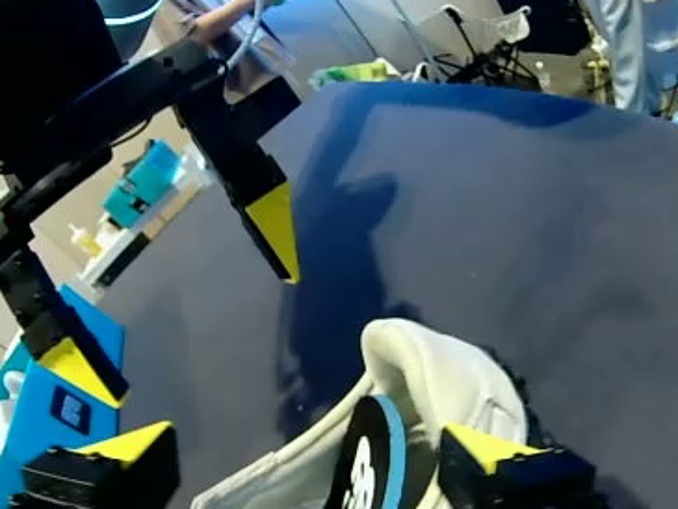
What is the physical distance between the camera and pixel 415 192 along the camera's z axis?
0.388m

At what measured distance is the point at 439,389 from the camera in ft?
0.368

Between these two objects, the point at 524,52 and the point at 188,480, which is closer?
the point at 188,480

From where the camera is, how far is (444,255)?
308 mm

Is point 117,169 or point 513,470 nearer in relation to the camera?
point 513,470

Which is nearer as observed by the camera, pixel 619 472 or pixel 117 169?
pixel 619 472

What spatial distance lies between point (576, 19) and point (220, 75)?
2.535 m

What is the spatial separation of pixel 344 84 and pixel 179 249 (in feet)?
1.625

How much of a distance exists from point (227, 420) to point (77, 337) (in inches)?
8.58

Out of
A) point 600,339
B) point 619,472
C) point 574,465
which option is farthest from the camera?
point 600,339

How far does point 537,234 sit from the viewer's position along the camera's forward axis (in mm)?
265

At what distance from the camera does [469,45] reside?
161.3cm

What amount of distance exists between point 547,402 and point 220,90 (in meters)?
0.223

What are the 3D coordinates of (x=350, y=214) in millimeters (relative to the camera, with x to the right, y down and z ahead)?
(12, -44, 430)

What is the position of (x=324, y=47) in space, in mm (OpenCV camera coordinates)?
(-61, -1097, 1874)

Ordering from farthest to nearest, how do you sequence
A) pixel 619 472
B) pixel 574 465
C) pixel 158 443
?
pixel 619 472 > pixel 158 443 > pixel 574 465

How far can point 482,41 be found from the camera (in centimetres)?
165.5

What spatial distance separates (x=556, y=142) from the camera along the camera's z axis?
1.037 feet

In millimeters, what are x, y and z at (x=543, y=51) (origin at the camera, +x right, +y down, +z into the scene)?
(1321, -1310, 2026)

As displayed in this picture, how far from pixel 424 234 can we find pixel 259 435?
0.713 ft

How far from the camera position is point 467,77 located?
195.6 cm

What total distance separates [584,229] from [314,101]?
2.374 ft

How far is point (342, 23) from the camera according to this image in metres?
1.836
